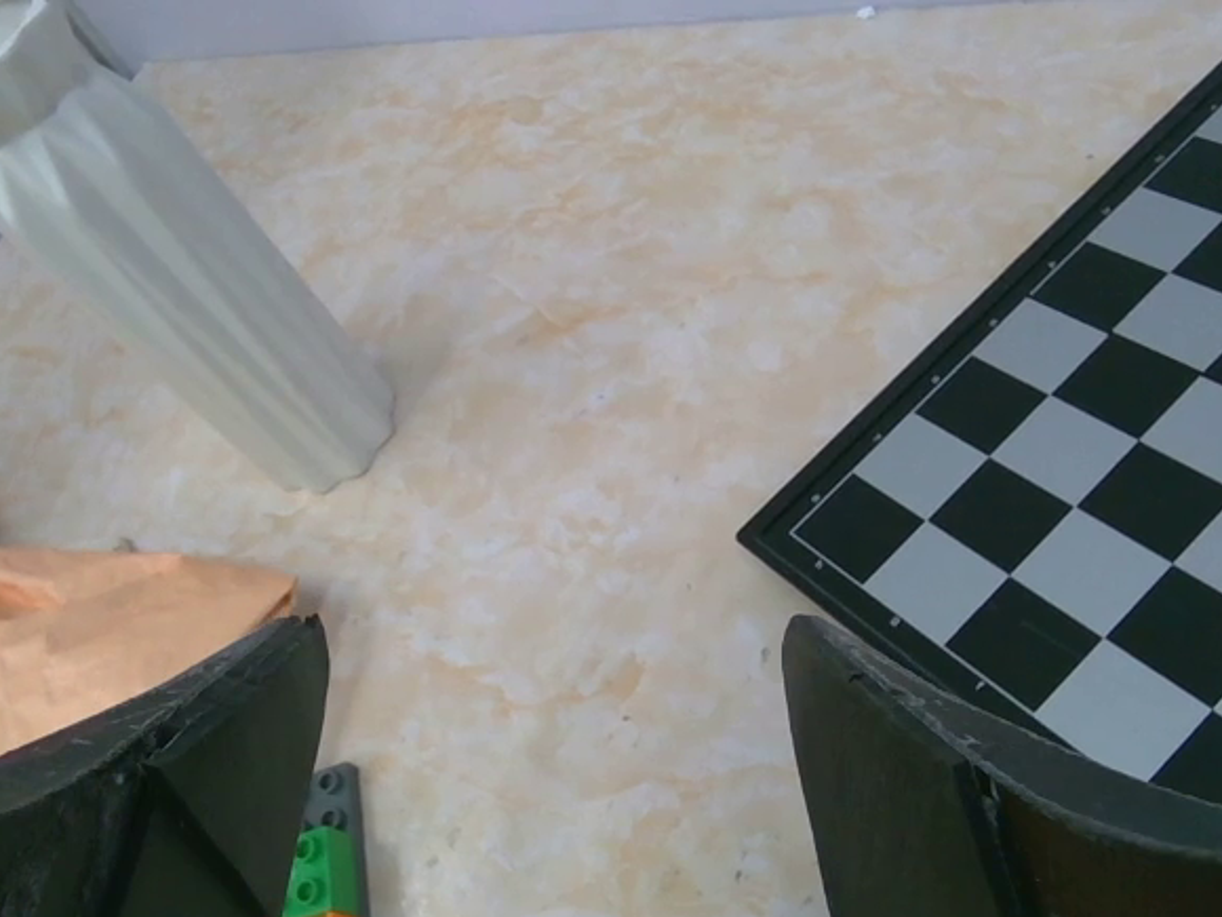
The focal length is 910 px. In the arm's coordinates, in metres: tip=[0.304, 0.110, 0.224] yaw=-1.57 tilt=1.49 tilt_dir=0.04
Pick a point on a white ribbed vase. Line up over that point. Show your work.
White ribbed vase: at (102, 190)
Where the gripper would land: (756, 905)
Gap right in the image ≈ -0.182 m
Gap up in the image ≈ 0.217 m
Image right, in the arm's axes = (cos(yaw), sin(yaw)) = (cos(-1.57), sin(-1.57)) = (0.001, -1.000)
Image up, in the arm's axes = (-sin(yaw), cos(yaw)) = (1.000, 0.001)
Move = gap right × image right + gap up × image up = -0.182 × (0.001, -1.000) + 0.217 × (1.000, 0.001) = (0.217, 0.182) m
New position = tip + move = (0.304, 0.110) + (0.217, 0.182) = (0.521, 0.292) m
Length of the move = √(0.217² + 0.182²) = 0.283 m
Already lined up (within 0.02 m)? 0.283 ≥ 0.02, so no
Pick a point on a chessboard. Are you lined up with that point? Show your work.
Chessboard: at (1126, 517)
Where the gripper would land: (756, 905)
Gap right in the image ≈ 0.147 m
Gap up in the image ≈ 0.112 m
Image right, in the arm's axes = (cos(yaw), sin(yaw)) = (cos(-1.57), sin(-1.57)) = (0.001, -1.000)
Image up, in the arm's axes = (-sin(yaw), cos(yaw)) = (1.000, 0.001)
Move = gap right × image right + gap up × image up = 0.147 × (0.001, -1.000) + 0.112 × (1.000, 0.001) = (0.112, -0.147) m
New position = tip + move = (0.304, 0.110) + (0.112, -0.147) = (0.416, -0.037) m
Length of the move = √(0.112² + (-0.147)²) = 0.185 m
Lined up (within 0.02 m)? 0.185 ≥ 0.02, so no
